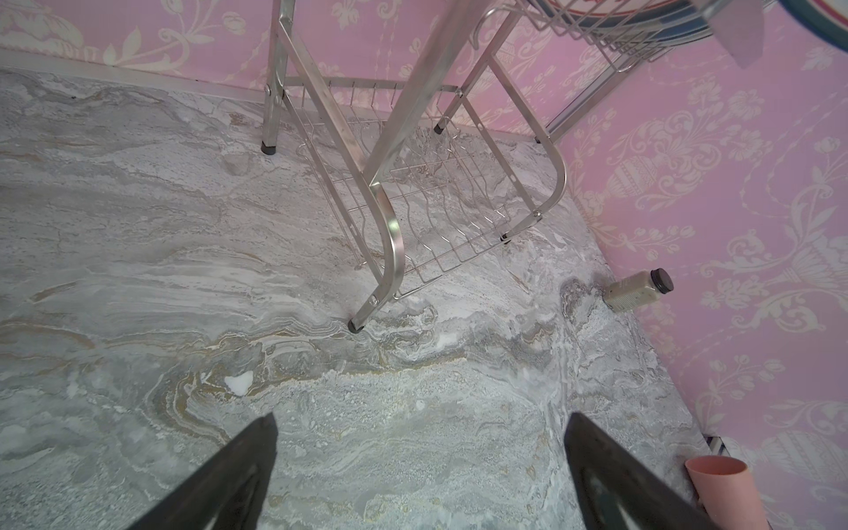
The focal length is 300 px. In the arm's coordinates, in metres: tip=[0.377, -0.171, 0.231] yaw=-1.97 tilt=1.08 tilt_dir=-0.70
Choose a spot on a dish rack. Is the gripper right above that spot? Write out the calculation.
Dish rack: at (428, 199)
Spot straight below the gripper: (294, 443)
Gap right in the image ≈ 0.139 m
Gap up in the image ≈ 0.311 m
Image right, in the arm's axes = (cos(yaw), sin(yaw)) = (cos(-1.97), sin(-1.97)) = (-0.389, -0.921)
Image up, in the arm's axes = (-sin(yaw), cos(yaw)) = (0.921, -0.389)
Move = gap right · image right + gap up · image up = 0.139 · (-0.389, -0.921) + 0.311 · (0.921, -0.389) = (0.232, -0.249) m
Target = tip + move = (0.377, -0.171) + (0.232, -0.249) = (0.609, -0.420) m
Distance to move = √(0.232² + (-0.249)²) = 0.340 m
Lined up (within 0.02 m)? 0.340 ≥ 0.02, so no
